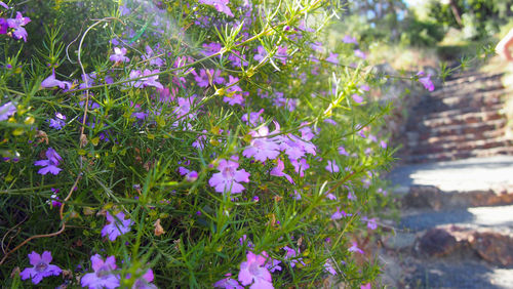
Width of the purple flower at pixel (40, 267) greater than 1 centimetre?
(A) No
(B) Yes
(B)
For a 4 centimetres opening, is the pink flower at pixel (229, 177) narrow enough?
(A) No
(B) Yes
(B)
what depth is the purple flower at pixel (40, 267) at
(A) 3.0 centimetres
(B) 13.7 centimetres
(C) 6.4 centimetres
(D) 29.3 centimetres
(D)
